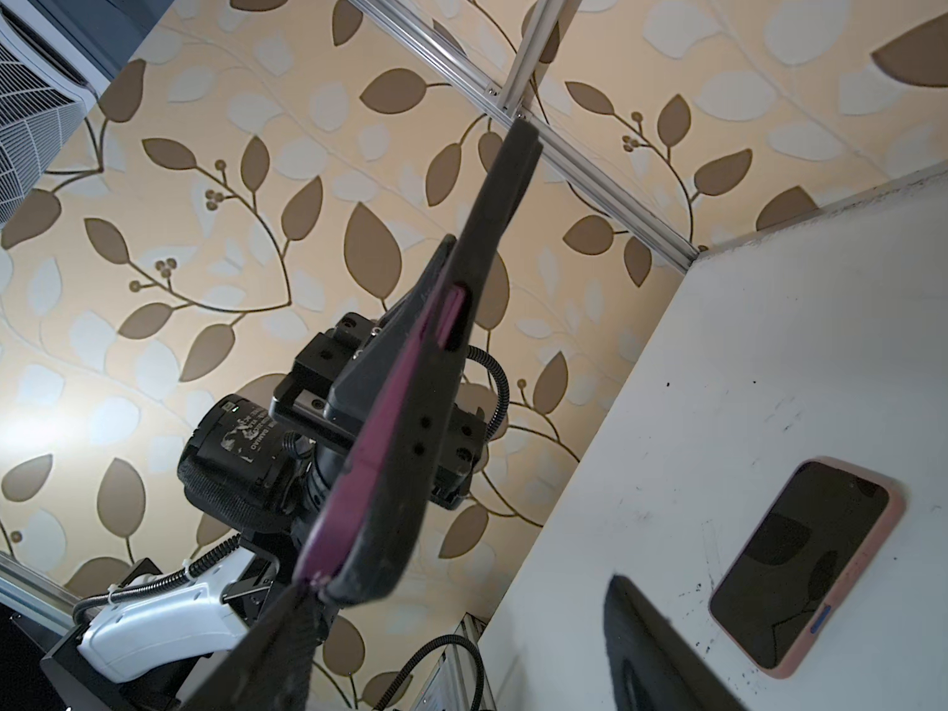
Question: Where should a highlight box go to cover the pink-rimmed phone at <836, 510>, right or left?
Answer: right

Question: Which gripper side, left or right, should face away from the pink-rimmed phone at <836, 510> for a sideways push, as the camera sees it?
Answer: left

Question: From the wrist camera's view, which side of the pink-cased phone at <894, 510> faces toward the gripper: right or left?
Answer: left

